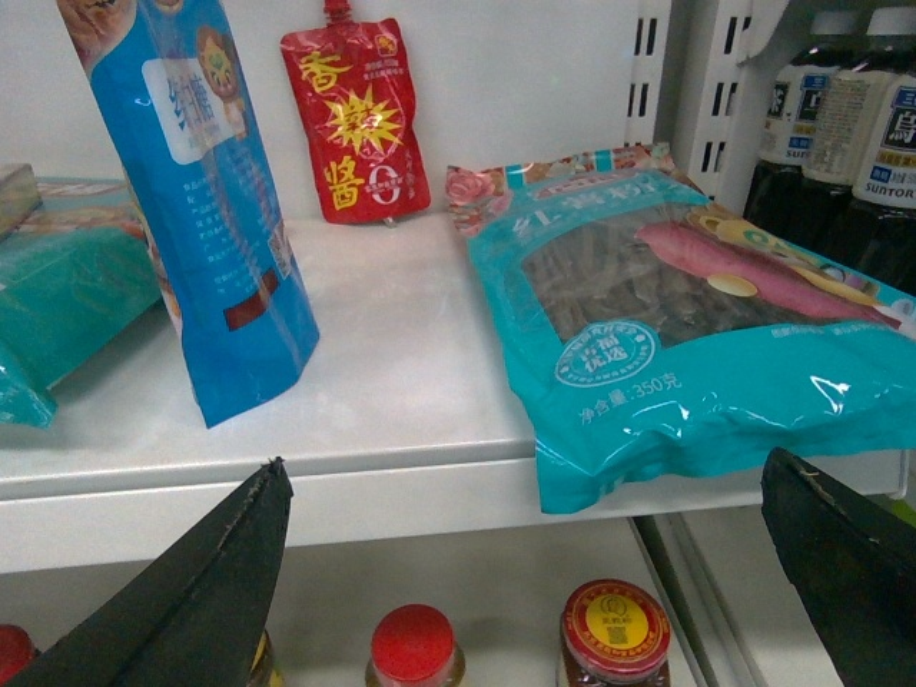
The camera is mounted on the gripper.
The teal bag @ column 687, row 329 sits 16.5 centimetres from the gripper's fingertips.
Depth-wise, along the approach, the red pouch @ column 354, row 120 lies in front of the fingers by 42.3 centimetres.
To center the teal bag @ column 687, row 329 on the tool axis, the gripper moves 8.2 centimetres right and 4.2 centimetres down.
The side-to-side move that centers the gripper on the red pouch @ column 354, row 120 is 10.1 centimetres left.
